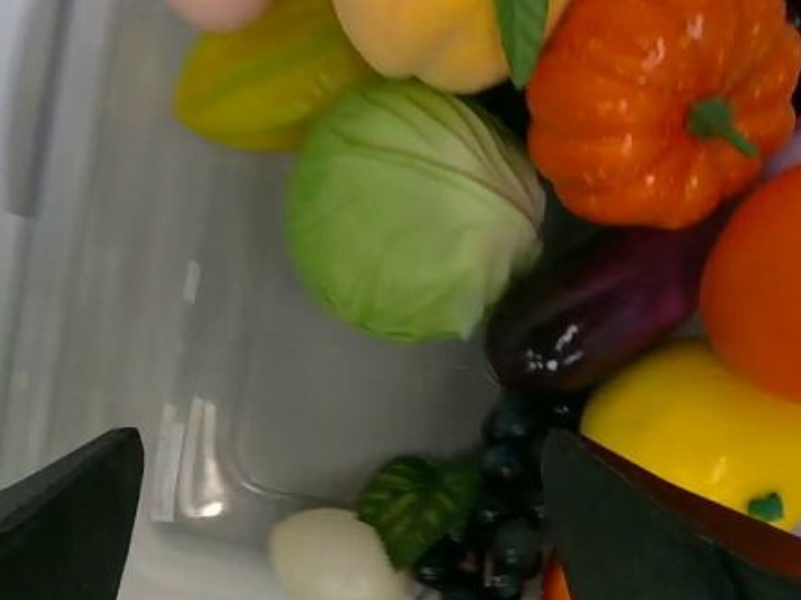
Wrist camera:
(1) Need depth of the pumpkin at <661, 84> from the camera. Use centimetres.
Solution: roughly 19.7cm
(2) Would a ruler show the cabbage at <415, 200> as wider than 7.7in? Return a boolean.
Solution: false
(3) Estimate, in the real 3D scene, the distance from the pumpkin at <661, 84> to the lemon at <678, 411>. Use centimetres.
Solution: roughly 10.6cm
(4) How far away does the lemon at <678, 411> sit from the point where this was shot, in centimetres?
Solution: roughly 23.9cm
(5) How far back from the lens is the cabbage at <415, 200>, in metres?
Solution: roughly 0.235m
